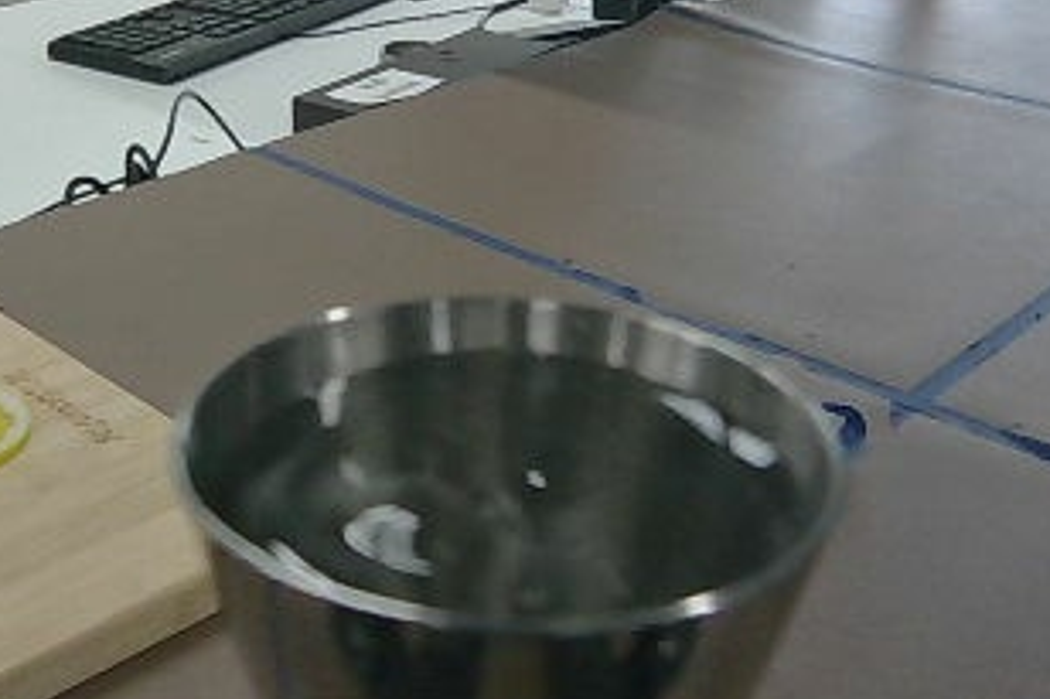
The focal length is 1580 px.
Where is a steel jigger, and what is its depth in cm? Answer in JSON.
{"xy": [519, 530], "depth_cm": 16.2}
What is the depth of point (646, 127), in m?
0.934
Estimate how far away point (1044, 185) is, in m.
0.853
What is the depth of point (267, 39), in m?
1.437
